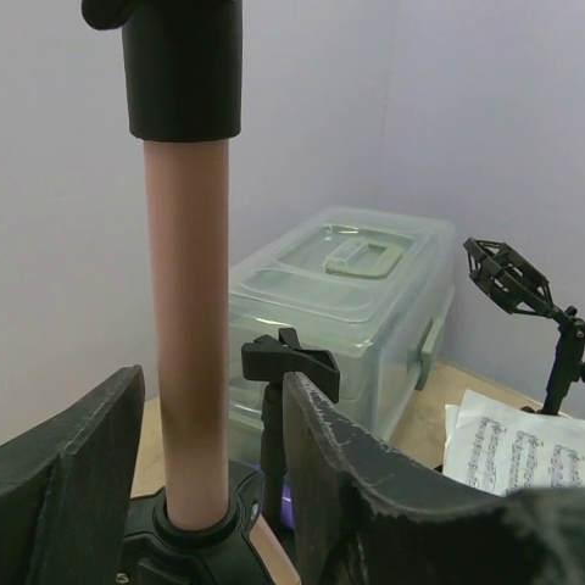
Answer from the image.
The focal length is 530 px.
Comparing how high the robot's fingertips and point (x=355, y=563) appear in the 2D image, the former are higher.
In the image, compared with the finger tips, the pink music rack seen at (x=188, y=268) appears higher.
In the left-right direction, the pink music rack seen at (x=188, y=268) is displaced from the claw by 0.4 cm to the left.
